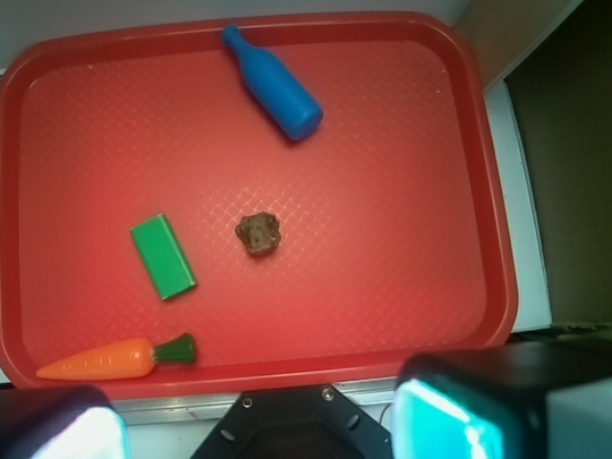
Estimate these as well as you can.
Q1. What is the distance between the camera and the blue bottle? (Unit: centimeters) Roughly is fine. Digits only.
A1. 30

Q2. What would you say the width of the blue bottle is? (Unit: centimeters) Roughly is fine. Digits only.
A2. 4

